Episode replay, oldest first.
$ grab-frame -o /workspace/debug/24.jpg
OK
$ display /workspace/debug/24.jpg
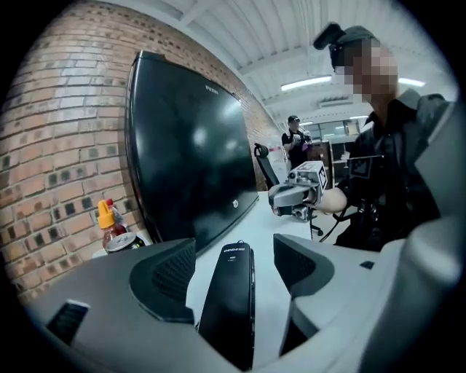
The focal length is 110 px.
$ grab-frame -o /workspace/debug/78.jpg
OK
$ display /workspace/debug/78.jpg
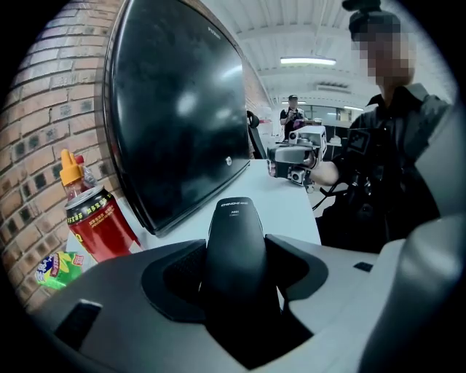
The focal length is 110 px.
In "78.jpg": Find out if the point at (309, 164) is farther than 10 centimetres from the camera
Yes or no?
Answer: Yes
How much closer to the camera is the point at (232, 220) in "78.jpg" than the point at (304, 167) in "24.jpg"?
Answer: 17 centimetres
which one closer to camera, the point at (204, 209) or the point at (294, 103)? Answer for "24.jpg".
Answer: The point at (204, 209)
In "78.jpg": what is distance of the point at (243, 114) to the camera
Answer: Approx. 33 centimetres
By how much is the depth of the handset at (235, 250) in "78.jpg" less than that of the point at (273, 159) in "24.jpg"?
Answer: 154 centimetres
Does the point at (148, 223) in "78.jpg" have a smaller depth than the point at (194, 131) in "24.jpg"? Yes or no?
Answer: Yes
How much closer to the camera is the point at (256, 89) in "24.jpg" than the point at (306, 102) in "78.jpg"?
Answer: 114 centimetres
